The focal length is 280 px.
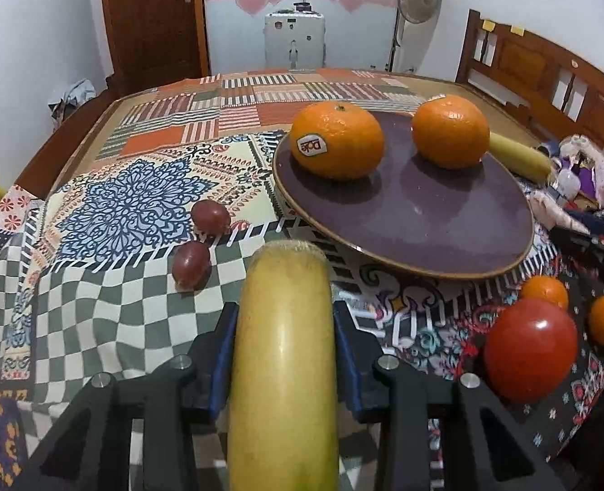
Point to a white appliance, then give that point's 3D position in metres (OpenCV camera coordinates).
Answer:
[294, 39], at (-0.025, -1.221, 1.322)

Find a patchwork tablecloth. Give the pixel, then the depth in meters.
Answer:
[141, 199], 0.188 meters

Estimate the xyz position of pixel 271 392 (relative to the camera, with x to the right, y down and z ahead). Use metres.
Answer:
(-0.009, 0.047, 0.080)

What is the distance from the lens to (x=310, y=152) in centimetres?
16.0

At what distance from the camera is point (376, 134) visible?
16.1cm

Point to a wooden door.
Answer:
(150, 14)

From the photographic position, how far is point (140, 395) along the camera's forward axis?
0.203ft

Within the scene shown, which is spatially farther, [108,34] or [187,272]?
[108,34]

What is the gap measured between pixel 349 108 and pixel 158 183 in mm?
159

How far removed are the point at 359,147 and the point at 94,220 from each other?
0.199m

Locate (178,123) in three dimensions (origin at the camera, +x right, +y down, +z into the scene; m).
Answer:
(-0.353, -0.350, 0.690)

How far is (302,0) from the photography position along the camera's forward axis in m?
1.383

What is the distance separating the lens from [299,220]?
0.174 m

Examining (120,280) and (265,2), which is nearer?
(120,280)

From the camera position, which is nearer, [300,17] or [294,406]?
[294,406]

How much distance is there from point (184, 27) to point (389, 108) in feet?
7.028

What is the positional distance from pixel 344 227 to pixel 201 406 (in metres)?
0.112

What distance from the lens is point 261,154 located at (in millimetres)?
230

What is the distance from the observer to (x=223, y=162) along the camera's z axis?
22.3cm

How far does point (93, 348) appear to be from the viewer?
0.343ft
